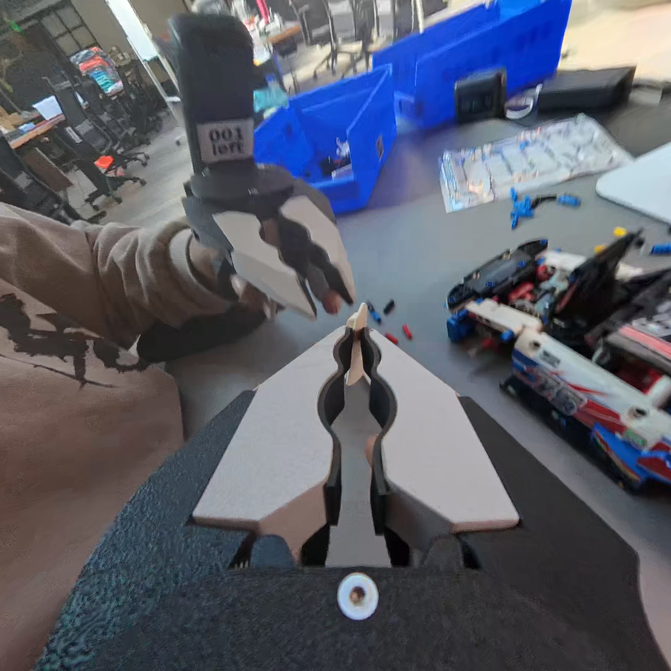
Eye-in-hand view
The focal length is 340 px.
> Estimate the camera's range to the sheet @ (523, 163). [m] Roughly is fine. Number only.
0.44
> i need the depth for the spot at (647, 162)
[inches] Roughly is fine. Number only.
14
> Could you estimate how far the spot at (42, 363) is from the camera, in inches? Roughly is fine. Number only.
11
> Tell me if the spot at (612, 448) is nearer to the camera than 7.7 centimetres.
no
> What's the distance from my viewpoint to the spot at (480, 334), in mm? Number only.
281
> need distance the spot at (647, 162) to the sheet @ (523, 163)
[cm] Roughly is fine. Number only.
13
